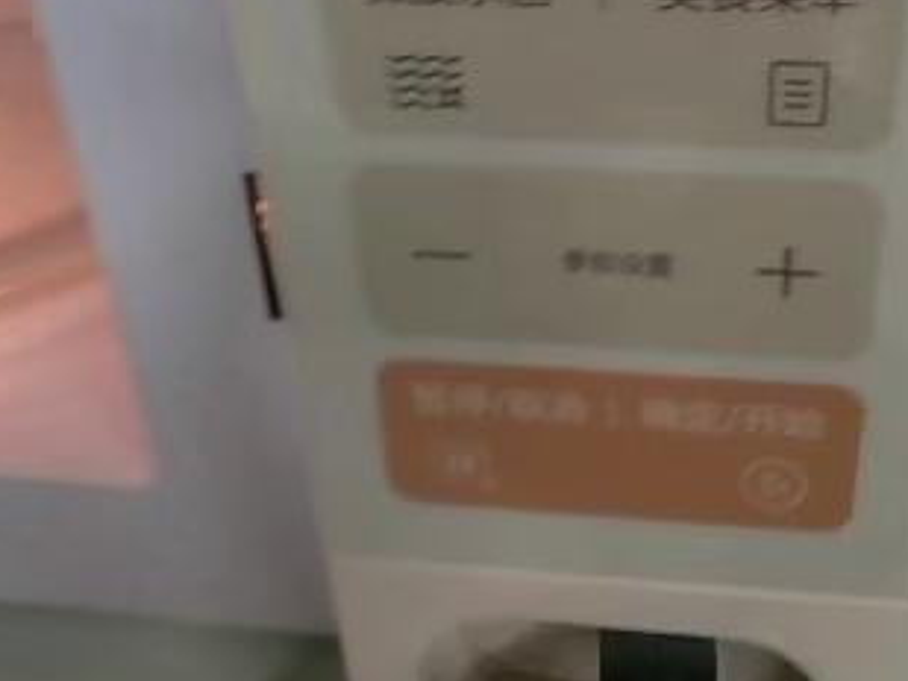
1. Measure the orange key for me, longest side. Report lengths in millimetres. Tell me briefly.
59 millimeters, roughly.
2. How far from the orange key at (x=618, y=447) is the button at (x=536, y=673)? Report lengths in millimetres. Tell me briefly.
About 46 millimeters.
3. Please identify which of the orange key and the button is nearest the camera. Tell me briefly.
Pretty sure it's the orange key.
